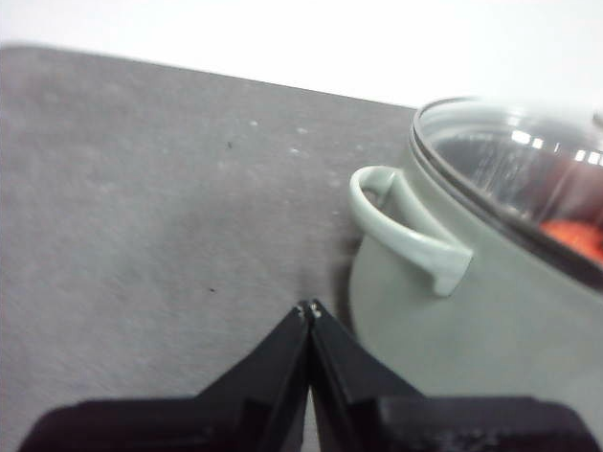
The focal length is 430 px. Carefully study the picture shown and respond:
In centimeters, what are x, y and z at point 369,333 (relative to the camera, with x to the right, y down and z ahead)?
(3.8, 6.0, 24.2)

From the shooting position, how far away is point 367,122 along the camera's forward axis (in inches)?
25.99

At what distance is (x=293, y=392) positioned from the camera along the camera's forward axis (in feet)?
0.31

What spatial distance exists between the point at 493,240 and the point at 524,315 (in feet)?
0.10

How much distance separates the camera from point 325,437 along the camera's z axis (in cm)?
9.6

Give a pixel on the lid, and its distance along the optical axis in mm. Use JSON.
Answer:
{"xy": [531, 169], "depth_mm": 319}

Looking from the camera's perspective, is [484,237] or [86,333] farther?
[86,333]

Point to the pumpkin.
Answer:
(579, 237)

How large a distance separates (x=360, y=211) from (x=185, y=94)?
48.5 centimetres

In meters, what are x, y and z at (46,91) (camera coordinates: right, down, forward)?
(-0.296, -0.156, 0.511)

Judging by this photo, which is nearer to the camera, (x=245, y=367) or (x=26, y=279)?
(x=245, y=367)

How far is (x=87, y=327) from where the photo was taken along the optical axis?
9.96 inches

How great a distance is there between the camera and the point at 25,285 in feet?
0.88

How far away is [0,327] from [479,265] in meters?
0.25

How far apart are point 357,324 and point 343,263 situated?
9.7cm

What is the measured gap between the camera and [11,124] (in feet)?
1.40

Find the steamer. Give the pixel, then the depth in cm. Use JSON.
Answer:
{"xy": [416, 322], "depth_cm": 20.6}

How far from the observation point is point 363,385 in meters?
0.08

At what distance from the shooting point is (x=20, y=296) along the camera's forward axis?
0.855ft

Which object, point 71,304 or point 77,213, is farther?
point 77,213
